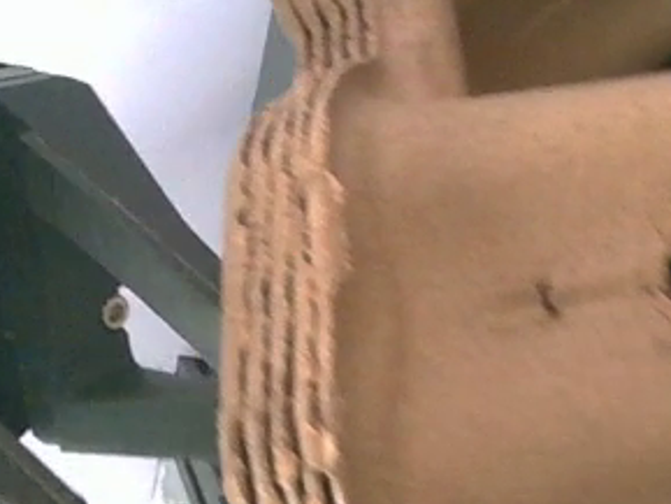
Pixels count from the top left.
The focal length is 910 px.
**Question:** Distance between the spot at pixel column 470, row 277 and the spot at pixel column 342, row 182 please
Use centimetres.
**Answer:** Estimated: 1.8 cm.

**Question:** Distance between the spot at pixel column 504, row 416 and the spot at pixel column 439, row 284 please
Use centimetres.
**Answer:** Estimated: 1.6 cm.

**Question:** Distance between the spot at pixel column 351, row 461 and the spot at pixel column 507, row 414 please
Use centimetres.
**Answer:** Estimated: 1.8 cm.

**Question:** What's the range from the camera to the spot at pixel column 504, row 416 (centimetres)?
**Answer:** Approximately 9.7 cm.

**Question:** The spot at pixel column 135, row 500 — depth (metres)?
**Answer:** I'd say 0.676 m.

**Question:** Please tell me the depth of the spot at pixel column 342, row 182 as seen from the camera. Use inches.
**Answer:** 4.1 in or so.

